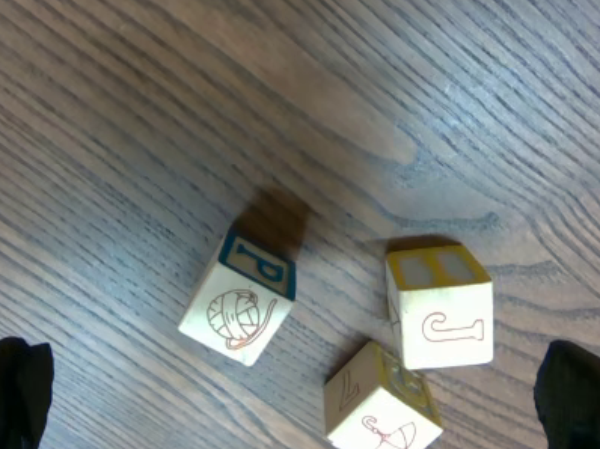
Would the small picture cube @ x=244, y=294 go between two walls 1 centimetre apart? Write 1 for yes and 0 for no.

0

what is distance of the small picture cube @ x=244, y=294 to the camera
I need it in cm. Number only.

16.1

